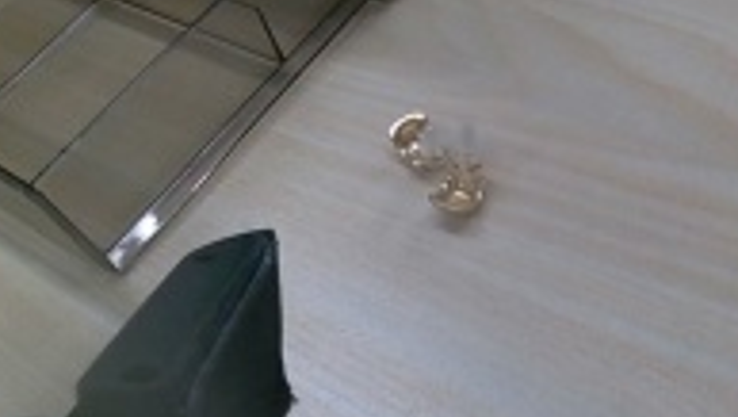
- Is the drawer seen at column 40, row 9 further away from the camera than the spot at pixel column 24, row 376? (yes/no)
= yes
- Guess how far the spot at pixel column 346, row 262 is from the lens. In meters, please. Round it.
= 0.17
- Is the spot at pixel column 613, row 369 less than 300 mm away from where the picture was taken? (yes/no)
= yes
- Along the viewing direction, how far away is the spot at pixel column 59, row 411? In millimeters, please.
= 167
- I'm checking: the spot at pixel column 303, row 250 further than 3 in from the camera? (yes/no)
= yes
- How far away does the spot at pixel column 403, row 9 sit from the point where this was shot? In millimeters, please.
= 217
